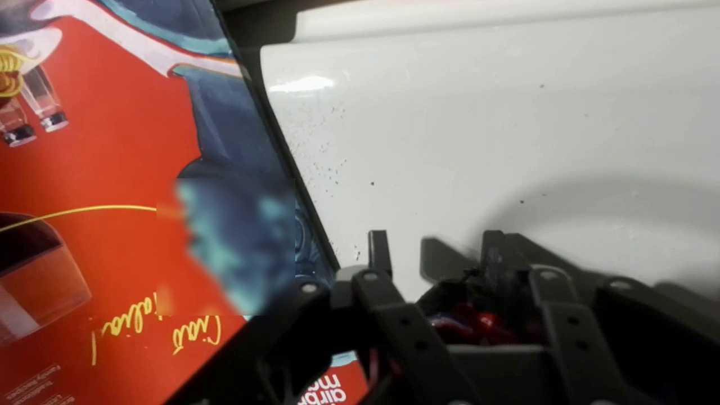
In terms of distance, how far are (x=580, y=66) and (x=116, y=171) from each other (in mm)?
236

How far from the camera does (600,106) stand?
0.519 feet

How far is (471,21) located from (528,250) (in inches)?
4.12

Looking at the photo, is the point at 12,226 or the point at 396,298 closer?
the point at 396,298

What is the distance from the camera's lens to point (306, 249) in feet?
0.695

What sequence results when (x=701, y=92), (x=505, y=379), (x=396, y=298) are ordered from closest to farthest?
(x=505, y=379) < (x=396, y=298) < (x=701, y=92)

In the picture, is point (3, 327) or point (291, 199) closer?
point (291, 199)

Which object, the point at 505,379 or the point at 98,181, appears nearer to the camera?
the point at 505,379

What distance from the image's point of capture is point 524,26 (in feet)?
0.528

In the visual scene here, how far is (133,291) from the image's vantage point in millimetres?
255

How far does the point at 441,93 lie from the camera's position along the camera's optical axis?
0.176m

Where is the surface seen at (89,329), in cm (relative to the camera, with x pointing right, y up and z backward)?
(-17.1, -7.7, -25.7)

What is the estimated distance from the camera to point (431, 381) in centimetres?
7.6

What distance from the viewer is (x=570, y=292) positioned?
0.382ft

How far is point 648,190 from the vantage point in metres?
0.161

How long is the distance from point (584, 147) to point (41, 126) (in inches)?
10.77

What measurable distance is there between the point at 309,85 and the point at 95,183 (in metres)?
0.140

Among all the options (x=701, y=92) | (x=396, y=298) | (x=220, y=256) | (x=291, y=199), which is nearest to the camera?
(x=396, y=298)

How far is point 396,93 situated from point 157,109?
12.6cm

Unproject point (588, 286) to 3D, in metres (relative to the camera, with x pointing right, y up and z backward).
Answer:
(0.098, -0.035, -0.179)

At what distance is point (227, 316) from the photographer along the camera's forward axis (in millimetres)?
243

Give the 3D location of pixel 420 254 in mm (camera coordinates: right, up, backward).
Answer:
(28, -24, -201)

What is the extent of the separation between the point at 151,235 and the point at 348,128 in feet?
0.447
